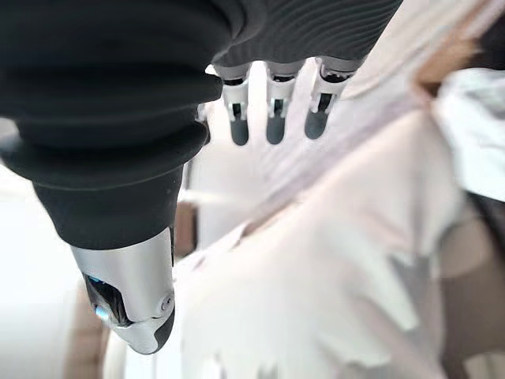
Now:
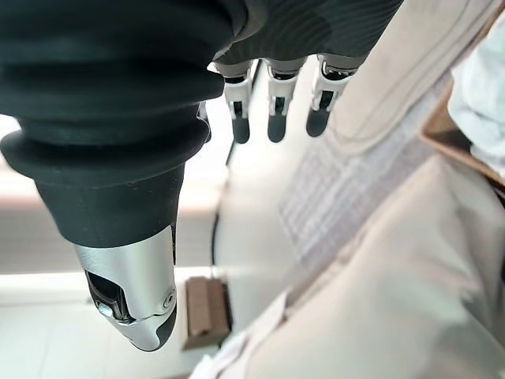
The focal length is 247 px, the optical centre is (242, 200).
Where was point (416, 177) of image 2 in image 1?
[391, 130]
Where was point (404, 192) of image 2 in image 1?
[374, 144]
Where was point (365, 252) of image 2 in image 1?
[317, 198]
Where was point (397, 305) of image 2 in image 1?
[328, 250]
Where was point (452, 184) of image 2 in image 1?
[422, 143]
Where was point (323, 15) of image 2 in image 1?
on the gripper
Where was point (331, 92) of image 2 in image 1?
on the gripper
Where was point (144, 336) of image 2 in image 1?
on the gripper
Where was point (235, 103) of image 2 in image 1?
on the gripper
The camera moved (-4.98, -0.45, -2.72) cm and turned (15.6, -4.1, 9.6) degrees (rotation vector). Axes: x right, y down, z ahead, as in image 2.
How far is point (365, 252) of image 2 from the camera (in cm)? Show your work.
Same point in image 1: (317, 198)
Lens distortion: small
Corrected for the turn = (317, 198) rotated by (-15.6, 4.1, -9.6) degrees = (344, 252)
Shift in x = 344 - 365 = -21 px
Pixels from centre = 344 - 242 = 102 px
Depth = (focal length * move right - pixels from centre * move ahead) / shift = (247 * (-4.98) - 102 * (-2.72)) / (-21) = (-1230.06 - (-277.44)) / (-21) = -952.62 / (-21) = 45.4 cm
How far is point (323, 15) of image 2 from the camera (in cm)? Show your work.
Same point in image 1: it moves with the camera, so can't triangulate
Depth: about 9.0 cm
